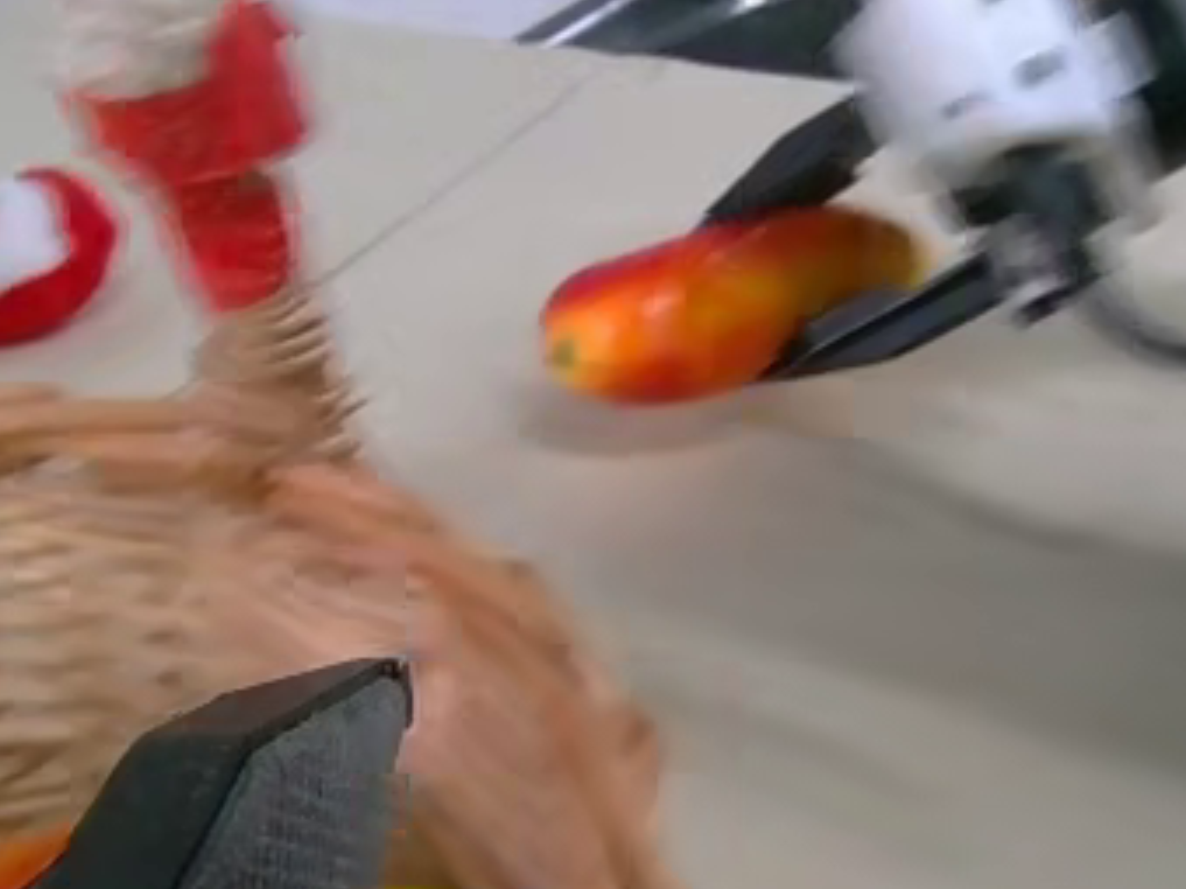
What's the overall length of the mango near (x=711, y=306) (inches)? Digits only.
4.2
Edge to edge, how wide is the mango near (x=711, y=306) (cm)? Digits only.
4.3
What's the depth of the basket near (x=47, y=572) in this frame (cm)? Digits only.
21.1
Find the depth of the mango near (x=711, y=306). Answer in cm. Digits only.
35.4
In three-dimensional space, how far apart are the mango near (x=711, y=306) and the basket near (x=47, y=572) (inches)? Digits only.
7.4
